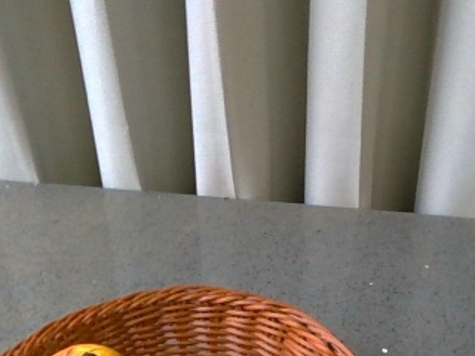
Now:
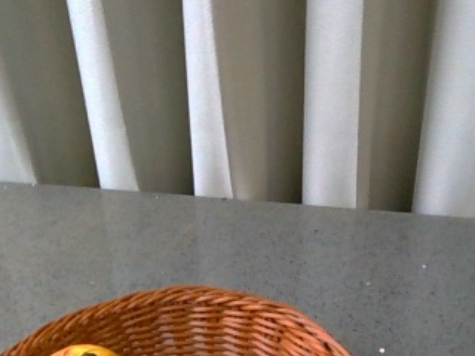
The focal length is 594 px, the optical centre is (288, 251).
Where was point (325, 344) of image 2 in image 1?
[329, 344]
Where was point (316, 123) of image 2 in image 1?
[319, 123]
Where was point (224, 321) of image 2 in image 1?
[227, 320]
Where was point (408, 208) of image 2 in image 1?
[411, 208]
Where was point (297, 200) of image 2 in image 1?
[299, 200]
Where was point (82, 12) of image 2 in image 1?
[85, 11]
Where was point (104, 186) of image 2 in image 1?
[106, 185]
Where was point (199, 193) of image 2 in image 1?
[202, 193]
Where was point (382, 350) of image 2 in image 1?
[385, 351]
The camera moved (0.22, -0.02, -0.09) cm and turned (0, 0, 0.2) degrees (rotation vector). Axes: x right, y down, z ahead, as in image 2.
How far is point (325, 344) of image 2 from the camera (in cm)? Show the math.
In image 1: (329, 344)
Lens distortion: small
With the camera's turn undone = (329, 344) rotated by (0, 0, -0.2) degrees = (329, 344)
Parallax in x = 329 - 325 = 4 px, too small to triangulate
Depth ≈ 36.7 cm
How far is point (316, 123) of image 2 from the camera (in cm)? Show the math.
In image 1: (319, 123)
Lens distortion: small
With the camera's turn undone = (319, 123) rotated by (0, 0, -0.2) degrees = (319, 123)
Parallax in x = 319 - 316 = 3 px, too small to triangulate
Depth ≈ 64.0 cm
